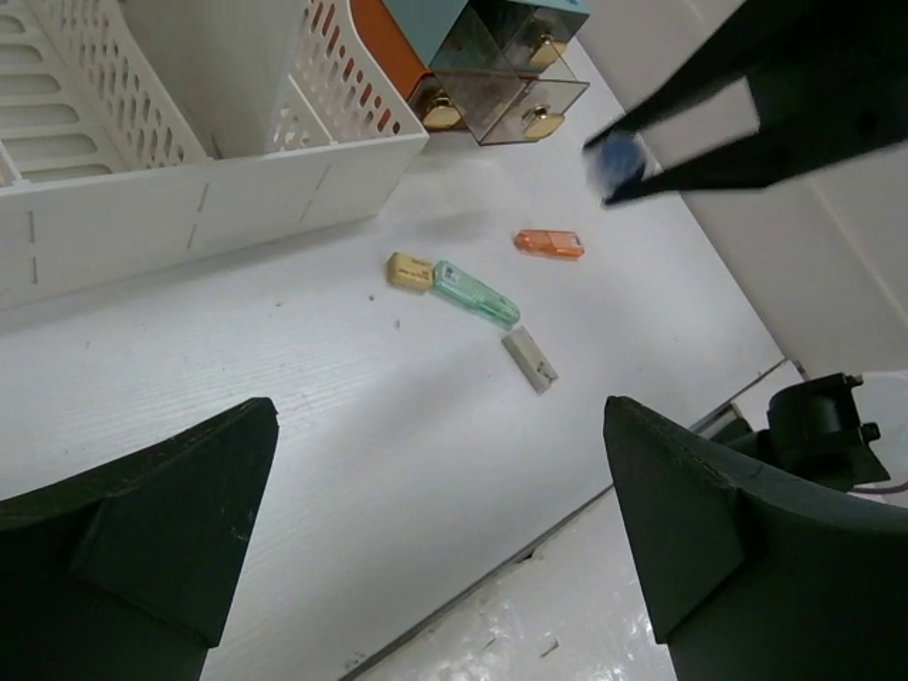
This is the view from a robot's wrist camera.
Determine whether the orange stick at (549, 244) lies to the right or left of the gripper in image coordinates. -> right
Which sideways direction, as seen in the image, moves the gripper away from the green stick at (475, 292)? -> left
